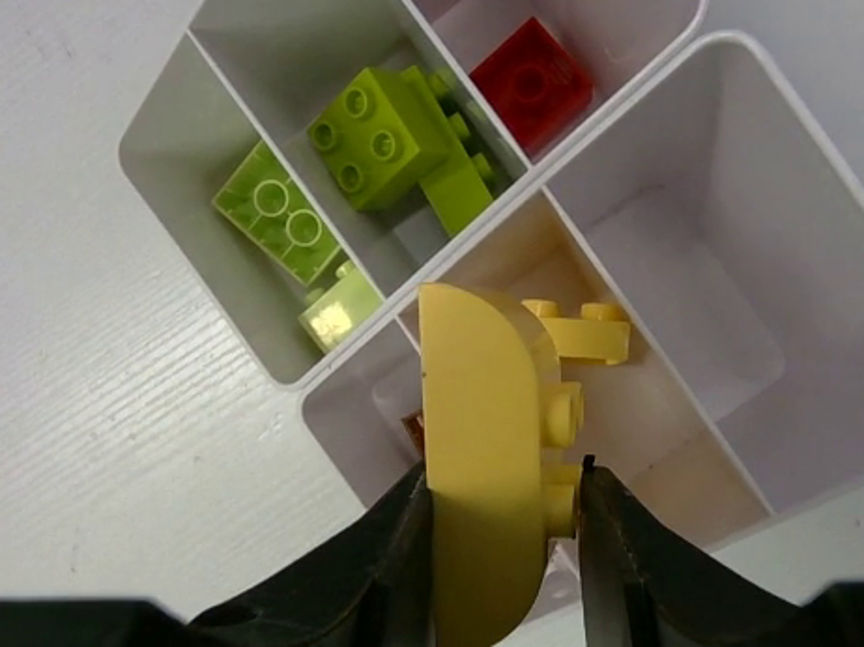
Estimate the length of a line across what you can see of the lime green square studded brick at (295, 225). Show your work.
True size ≈ 4.6 cm
Edges: (235, 172), (331, 257)
Apparent size = √((331 − 235)² + (257 − 172)²) = 128 px
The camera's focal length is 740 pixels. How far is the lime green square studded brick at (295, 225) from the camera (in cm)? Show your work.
Depth = focal length × true size ÷ apparent size = 740 × 4.6 ÷ 128 = 26.6 cm
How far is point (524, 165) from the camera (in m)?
0.172
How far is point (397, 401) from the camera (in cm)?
28.2
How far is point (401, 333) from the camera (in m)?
0.223
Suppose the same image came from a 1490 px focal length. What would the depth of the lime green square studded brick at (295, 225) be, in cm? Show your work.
Depth = focal length × true size ÷ apparent size = 1490 × 4.6 ÷ 128 = 53.5 cm
